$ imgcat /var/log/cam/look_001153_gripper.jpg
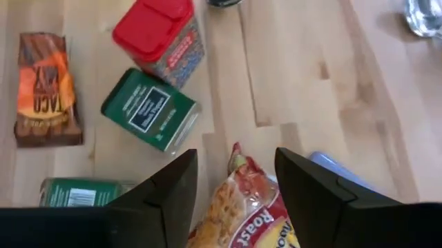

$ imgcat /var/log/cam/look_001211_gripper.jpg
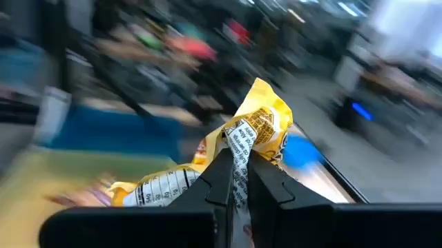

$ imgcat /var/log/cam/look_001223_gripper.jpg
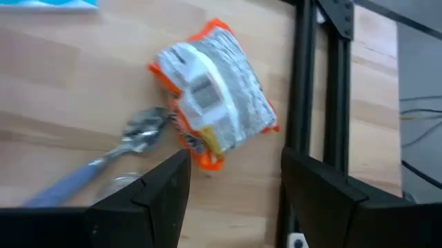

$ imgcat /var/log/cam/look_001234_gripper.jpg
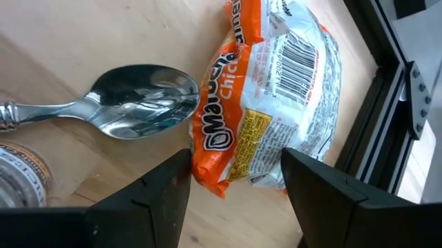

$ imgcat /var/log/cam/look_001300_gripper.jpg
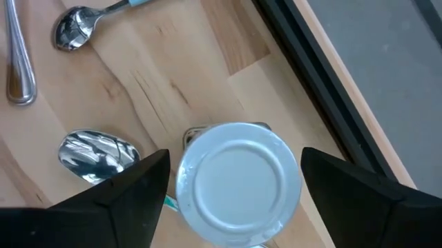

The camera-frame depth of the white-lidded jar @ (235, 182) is 7.8 centimeters.
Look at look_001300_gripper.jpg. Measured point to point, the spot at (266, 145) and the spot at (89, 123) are 15.9 centimeters apart.
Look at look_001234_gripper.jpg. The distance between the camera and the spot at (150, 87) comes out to 9.7 centimeters.
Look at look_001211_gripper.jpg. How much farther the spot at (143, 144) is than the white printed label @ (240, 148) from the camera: 48.8 centimeters.
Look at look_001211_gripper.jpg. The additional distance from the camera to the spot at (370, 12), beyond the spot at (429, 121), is 77.5 centimeters.
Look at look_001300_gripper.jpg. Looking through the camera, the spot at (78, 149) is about 15.9 centimeters away.
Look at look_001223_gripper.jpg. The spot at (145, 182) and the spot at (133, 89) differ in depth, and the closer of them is the spot at (145, 182).
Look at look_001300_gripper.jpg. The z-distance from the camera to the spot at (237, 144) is 7.8 centimeters.
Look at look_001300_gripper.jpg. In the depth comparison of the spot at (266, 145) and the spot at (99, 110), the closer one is the spot at (266, 145).
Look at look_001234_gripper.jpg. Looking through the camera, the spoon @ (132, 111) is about 9.6 centimeters away.
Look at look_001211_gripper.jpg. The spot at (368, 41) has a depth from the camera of 371.0 centimeters.
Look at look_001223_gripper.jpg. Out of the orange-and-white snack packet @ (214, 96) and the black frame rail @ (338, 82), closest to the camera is the orange-and-white snack packet.
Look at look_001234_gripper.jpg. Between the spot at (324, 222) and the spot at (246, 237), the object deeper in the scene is the spot at (246, 237).
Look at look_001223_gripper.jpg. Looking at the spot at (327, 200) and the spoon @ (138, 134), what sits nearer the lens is the spot at (327, 200).
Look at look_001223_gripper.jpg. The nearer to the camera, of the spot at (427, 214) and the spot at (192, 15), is the spot at (427, 214).
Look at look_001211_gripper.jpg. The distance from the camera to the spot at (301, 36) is 426.4 centimeters.
